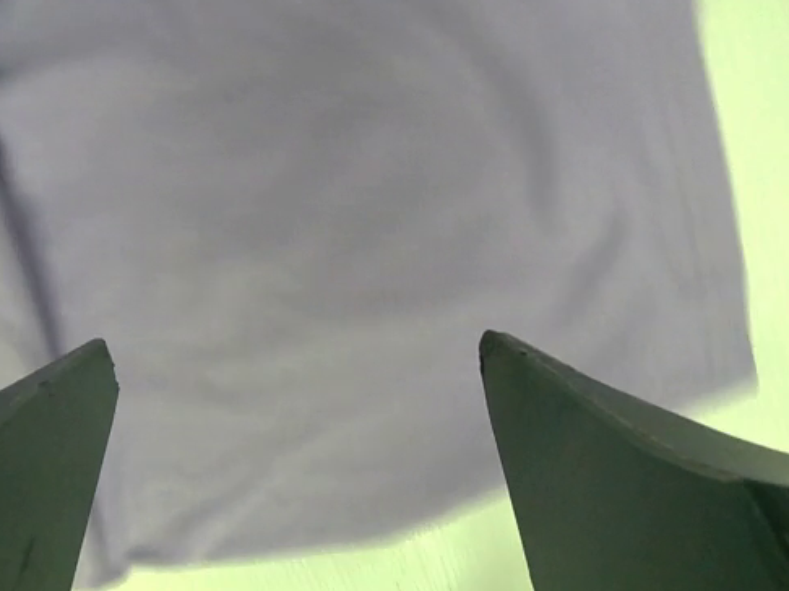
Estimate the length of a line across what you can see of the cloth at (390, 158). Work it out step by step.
Real size ≈ 33.6 cm
Opposite edges: (13, 225), (710, 102)
Apparent size = √((710 - 13)² + (225 - 102)²) = 708 px
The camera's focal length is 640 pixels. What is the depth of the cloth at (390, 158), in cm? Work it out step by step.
Depth = focal length × real size / apparent size = 640 × 33.6 / 708 = 30.4 cm
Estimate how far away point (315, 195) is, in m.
0.306
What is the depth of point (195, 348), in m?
0.341
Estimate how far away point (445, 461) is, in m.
0.337
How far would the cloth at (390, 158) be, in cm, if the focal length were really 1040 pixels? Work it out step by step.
Depth = focal length × real size / apparent size = 1040 × 33.6 / 708 = 49.4 cm
